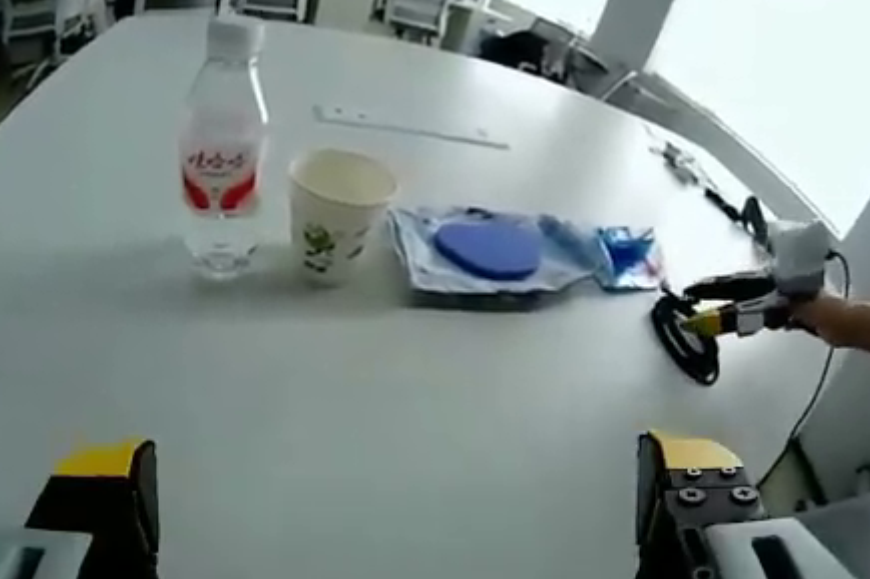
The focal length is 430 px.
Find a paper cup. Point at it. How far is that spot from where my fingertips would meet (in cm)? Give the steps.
Where the fingertips would meet: at (376, 427), depth ≈ 12.4 cm
Paper cup: at (339, 213), depth ≈ 26.4 cm
Ahead = object depth - fingertip depth = 26.4 - 12.4 = 14.0 cm
Right of the fingertips ≈ -2.5 cm
Down from the fingertips ≈ -8.2 cm
Straight-line distance = √(ahead² + right² + down²) = √(14.0² + (-2.5)² + (-8.2)²) = 16.4 cm
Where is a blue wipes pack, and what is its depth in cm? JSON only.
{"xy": [612, 251], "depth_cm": 42.4}
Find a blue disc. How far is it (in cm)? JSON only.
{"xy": [486, 247], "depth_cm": 38.1}
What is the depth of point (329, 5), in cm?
267.4
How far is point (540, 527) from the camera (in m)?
0.21
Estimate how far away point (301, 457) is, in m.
0.21
